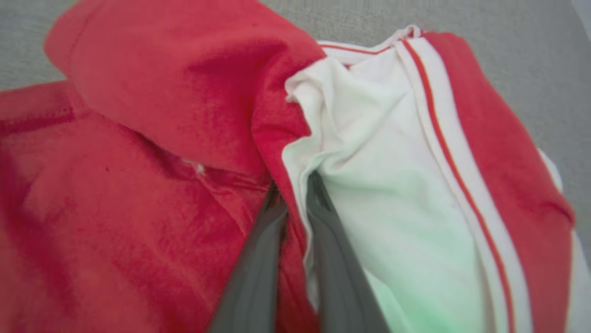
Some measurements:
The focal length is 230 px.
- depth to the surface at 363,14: 15.0 cm
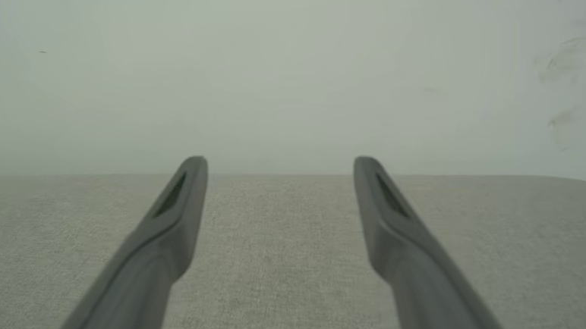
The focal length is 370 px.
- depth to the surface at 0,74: 64.0 cm
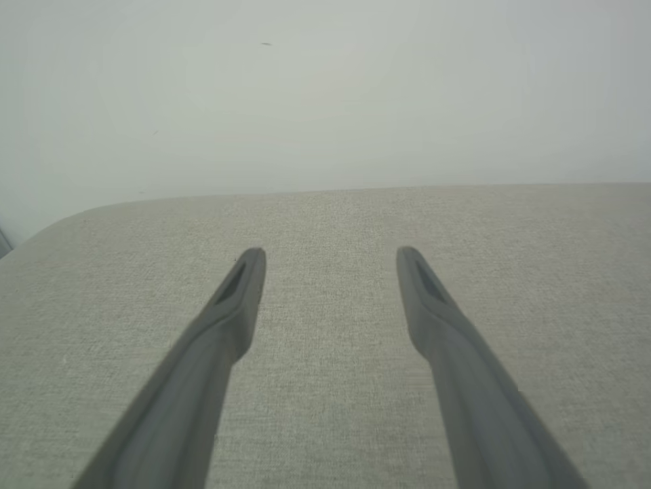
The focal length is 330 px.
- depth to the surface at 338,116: 52.8 cm
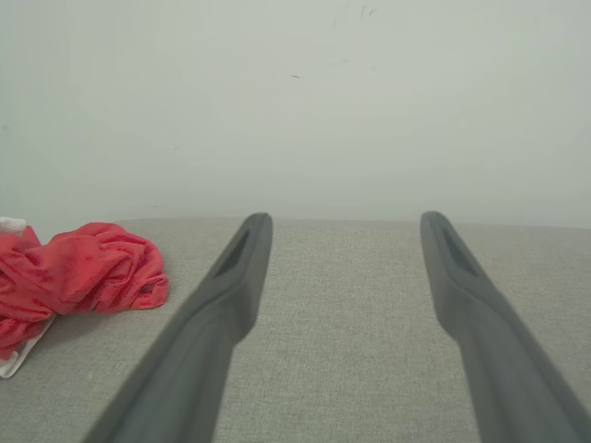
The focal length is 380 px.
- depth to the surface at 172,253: 44.3 cm
